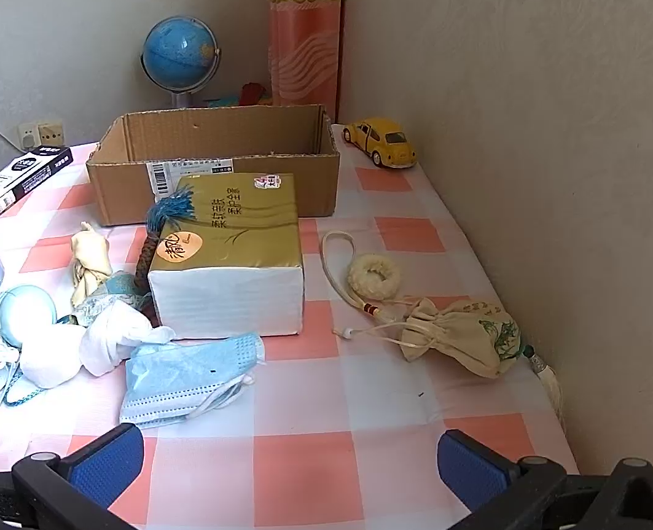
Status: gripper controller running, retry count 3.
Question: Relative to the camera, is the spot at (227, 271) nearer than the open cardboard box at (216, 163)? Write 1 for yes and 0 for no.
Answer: 1

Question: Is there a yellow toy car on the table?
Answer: Yes, there is a yellow toy car near the wall.

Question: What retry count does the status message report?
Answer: 3 retries

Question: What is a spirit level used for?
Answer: A spirit level is used to check whether a surface is perfectly horizontal or vertical.

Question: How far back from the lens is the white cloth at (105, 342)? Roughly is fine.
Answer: Roughly 10 in from the viewpoint.

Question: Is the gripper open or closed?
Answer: The gripper is open.

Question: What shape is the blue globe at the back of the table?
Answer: The globe is round like a ball.

